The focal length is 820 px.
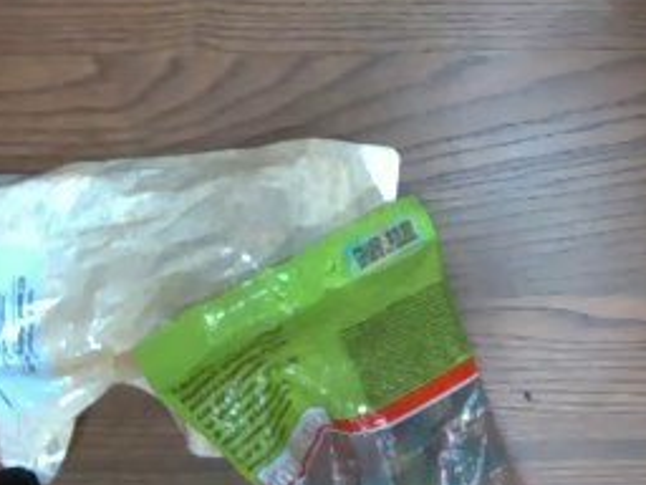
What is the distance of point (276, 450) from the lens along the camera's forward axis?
14.98 inches

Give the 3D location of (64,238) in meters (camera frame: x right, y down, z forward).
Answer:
(-0.113, -0.002, 0.395)

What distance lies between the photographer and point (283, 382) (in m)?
0.37

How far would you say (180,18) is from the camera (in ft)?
1.35

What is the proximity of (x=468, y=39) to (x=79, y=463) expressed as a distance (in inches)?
11.04

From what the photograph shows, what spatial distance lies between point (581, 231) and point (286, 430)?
169 millimetres

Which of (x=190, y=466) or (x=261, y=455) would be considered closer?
(x=261, y=455)

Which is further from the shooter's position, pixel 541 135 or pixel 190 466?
pixel 190 466

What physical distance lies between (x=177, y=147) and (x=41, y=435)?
0.484 ft

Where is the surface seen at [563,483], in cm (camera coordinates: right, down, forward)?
(12.2, 12.2, 40.1)

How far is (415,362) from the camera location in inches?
14.93

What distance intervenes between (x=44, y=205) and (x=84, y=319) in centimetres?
5.6

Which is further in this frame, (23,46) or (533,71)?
(23,46)

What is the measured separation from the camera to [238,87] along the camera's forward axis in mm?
409

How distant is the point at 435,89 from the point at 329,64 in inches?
2.08

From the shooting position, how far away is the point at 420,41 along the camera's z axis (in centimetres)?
39.7

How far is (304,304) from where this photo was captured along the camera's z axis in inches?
14.76

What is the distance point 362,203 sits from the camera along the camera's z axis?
1.314ft

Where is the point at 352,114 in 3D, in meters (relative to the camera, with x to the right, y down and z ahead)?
(0.015, -0.062, 0.403)

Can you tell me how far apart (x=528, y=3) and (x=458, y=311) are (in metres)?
0.16

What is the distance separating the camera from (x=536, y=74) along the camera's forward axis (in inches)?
15.39
